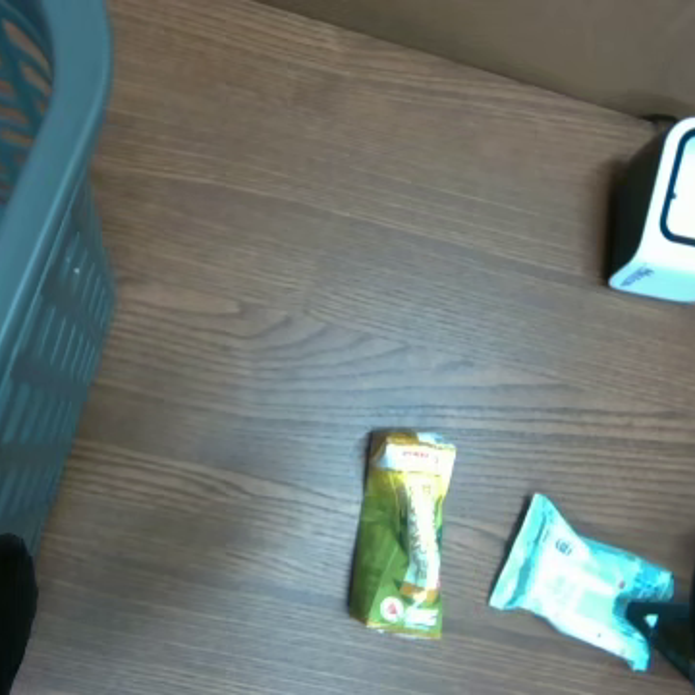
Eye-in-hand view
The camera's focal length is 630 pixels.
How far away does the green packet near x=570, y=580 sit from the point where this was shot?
458 mm
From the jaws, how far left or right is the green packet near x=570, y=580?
159 mm right
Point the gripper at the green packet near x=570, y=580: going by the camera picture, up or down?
Down
